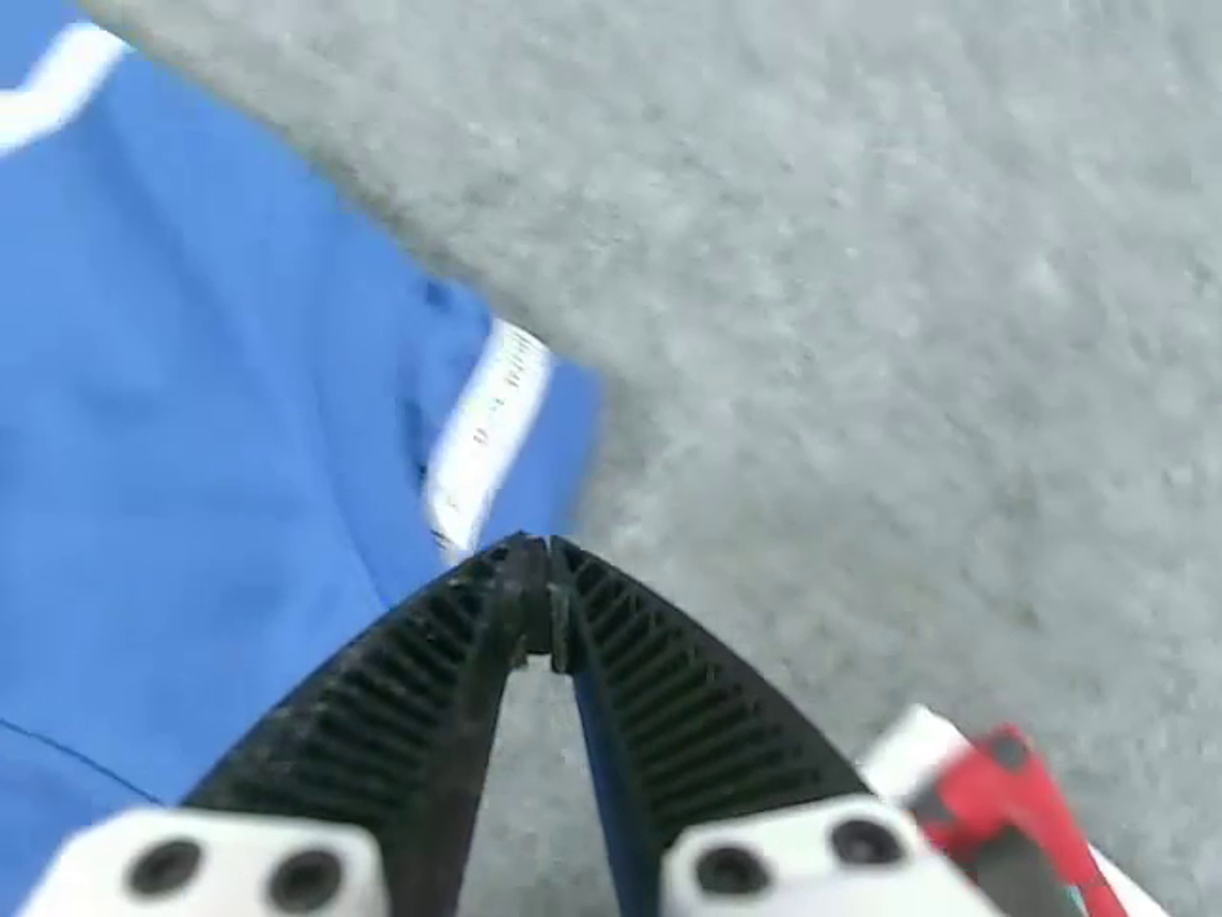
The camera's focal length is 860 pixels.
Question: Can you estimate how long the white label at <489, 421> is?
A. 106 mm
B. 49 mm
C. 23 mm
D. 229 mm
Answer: B

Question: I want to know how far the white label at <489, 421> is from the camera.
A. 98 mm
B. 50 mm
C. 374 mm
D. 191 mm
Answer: D

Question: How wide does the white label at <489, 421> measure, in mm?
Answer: 17 mm

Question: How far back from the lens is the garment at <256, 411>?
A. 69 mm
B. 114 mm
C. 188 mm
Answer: C

